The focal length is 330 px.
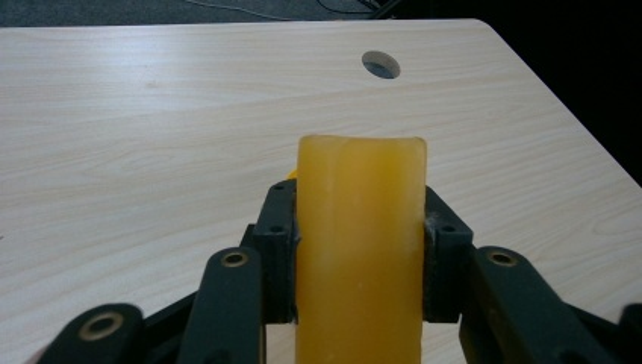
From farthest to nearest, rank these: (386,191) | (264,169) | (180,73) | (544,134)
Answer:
(544,134) > (180,73) > (264,169) > (386,191)

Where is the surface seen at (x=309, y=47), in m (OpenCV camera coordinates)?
(-0.013, -0.148, 0.361)

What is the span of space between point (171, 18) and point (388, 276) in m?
1.503

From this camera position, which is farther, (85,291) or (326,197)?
(85,291)

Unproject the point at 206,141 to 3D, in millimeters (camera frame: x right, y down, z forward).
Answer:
(-94, -33, 269)

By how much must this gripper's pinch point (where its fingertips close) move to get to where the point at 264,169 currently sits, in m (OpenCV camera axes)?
(-0.056, -0.018, 0.157)

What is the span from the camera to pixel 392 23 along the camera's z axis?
43.2 cm

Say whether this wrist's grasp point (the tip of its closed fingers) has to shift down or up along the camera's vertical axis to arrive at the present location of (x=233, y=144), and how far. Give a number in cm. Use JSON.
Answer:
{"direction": "up", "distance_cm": 3.9}

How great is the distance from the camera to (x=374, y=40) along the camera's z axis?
40.2 centimetres

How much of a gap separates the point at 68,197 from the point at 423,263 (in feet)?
0.790

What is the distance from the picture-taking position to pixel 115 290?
0.658 ft

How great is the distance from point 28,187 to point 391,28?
0.409 meters

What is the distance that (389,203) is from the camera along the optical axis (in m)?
0.075

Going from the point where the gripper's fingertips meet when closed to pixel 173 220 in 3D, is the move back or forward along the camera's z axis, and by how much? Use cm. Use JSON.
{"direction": "forward", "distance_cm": 11.7}

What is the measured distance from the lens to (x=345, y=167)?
7.4 cm

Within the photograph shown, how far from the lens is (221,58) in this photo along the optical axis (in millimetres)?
319

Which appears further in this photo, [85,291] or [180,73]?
[180,73]

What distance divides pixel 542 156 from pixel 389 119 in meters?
0.192

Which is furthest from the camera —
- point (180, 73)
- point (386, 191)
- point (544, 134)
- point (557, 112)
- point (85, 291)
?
point (557, 112)

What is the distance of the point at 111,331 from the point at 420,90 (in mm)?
380

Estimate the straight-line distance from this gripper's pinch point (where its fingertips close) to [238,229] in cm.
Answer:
14.7

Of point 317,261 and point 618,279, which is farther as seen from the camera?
point 618,279

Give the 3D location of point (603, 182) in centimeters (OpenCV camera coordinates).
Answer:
(33.0, 0.0, 38.1)

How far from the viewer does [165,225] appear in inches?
8.96

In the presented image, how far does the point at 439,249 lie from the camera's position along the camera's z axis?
74mm

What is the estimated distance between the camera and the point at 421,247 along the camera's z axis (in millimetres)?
78

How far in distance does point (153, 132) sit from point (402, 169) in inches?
9.55
